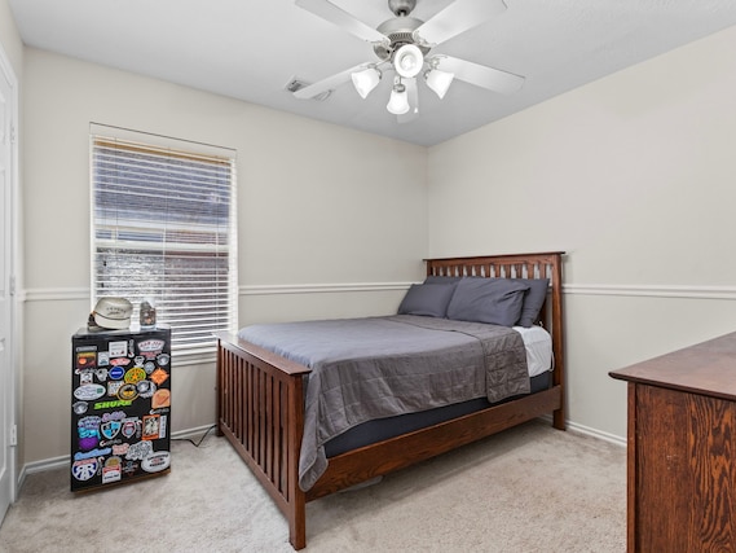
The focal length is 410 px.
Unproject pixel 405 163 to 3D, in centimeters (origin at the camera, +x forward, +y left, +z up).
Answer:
(409, -38, 112)

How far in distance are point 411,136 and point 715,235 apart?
2.51m

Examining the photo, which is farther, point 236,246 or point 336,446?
point 236,246

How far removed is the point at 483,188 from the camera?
3.65 metres

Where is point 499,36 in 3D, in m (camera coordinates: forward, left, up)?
(2.27, -0.74, 1.33)

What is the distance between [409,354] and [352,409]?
1.39 feet

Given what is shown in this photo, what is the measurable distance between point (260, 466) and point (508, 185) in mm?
2769

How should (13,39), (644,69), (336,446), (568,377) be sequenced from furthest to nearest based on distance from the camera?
(568,377)
(644,69)
(13,39)
(336,446)

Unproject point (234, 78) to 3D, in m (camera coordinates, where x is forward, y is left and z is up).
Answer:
(2.81, 0.90, 1.34)

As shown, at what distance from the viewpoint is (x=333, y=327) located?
2.95 meters

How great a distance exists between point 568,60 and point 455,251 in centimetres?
183

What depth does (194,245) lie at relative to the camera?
300 cm

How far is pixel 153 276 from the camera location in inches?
112

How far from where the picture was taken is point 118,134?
2699mm

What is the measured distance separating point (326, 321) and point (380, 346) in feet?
3.84

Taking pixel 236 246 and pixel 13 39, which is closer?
pixel 13 39

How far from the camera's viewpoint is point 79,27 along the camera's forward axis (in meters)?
2.27

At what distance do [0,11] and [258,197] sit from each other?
166 centimetres

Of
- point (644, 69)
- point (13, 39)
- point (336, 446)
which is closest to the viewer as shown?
point (336, 446)

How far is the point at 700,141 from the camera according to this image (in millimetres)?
2330

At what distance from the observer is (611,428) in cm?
275

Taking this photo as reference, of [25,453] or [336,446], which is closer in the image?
[336,446]

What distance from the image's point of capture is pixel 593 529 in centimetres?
180
